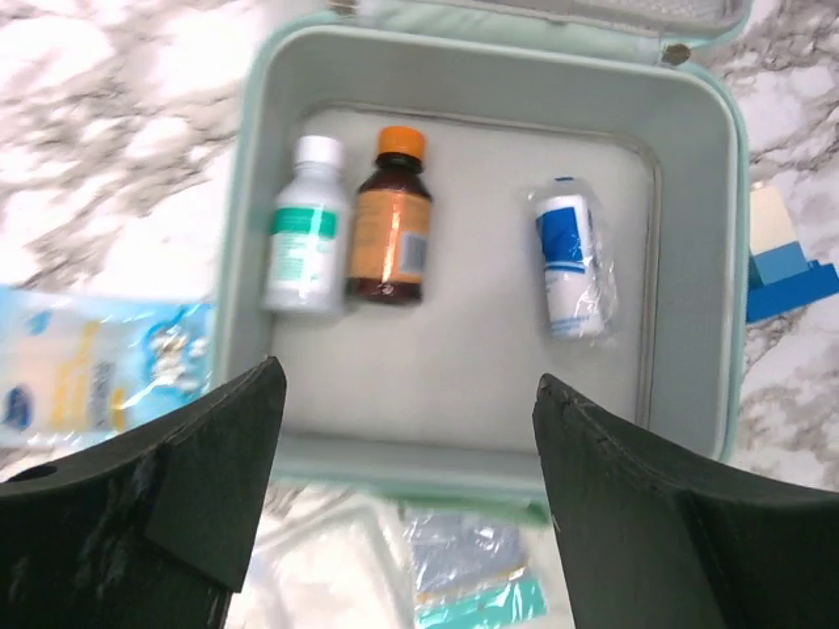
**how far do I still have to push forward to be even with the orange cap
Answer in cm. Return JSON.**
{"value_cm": 18.4}

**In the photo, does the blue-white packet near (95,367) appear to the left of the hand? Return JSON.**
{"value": true}

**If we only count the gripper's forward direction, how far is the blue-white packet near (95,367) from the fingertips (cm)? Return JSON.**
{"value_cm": 8.8}

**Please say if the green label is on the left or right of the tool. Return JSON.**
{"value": "left"}

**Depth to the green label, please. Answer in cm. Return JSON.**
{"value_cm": 27.5}

